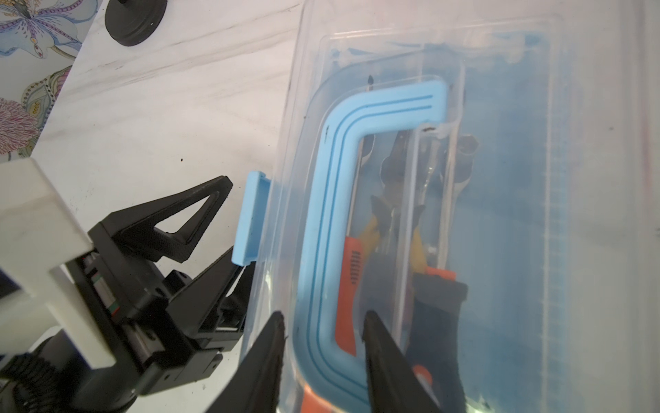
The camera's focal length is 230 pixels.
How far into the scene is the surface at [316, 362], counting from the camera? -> Around 10 centimetres.
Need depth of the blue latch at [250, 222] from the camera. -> About 13 centimetres from the camera.
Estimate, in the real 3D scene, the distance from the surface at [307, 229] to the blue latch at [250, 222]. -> About 4 centimetres.
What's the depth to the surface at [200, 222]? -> Roughly 19 centimetres.
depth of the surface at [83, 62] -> It's about 40 centimetres away.
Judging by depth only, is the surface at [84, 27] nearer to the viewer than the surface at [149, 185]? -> no
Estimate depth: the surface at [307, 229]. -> Looks like 12 centimetres.
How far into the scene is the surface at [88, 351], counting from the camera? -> It's 11 centimetres away.
